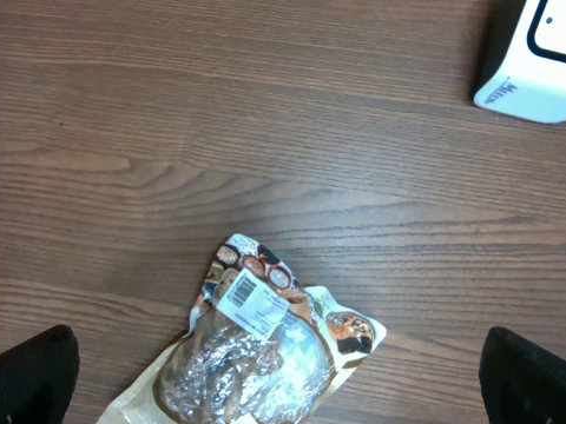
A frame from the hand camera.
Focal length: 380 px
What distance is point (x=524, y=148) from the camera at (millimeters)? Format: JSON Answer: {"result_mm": 364}
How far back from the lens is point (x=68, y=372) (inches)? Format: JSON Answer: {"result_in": 3.6}
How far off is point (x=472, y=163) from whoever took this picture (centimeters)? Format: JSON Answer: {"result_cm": 36.1}
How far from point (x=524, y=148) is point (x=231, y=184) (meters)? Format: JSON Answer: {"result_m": 0.277}
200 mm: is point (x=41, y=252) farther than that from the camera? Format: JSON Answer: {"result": true}
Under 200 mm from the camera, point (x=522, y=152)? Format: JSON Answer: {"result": false}
